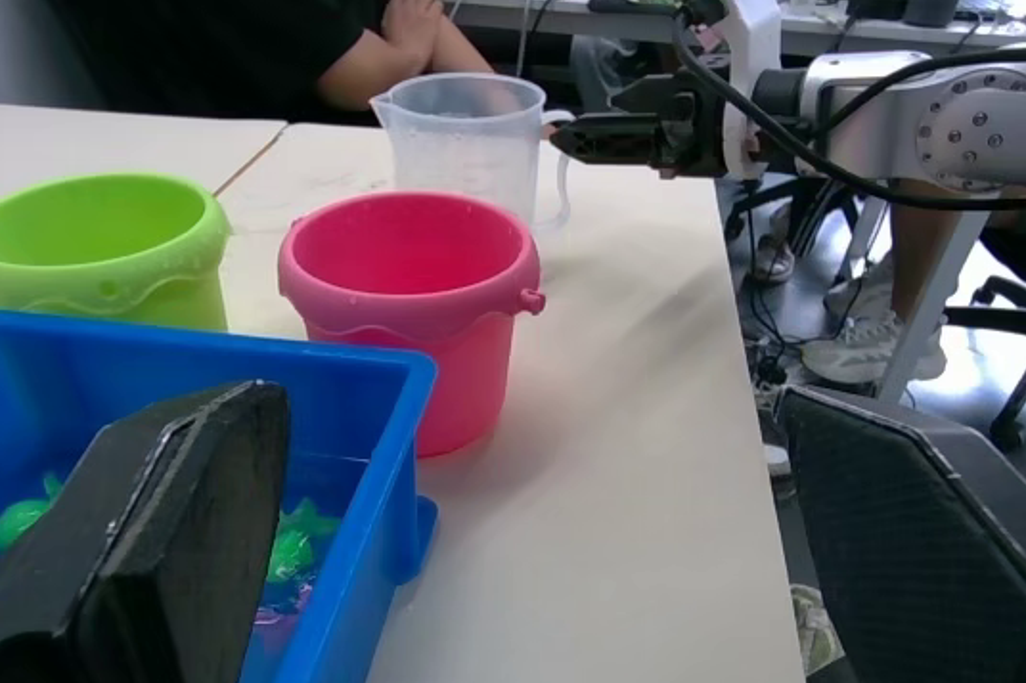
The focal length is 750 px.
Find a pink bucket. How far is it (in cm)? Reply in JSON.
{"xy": [431, 274], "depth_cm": 37.0}
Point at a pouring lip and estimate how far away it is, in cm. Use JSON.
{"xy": [529, 108], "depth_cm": 43.4}
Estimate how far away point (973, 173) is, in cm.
35.1
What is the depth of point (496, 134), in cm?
41.8
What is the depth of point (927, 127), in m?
0.352
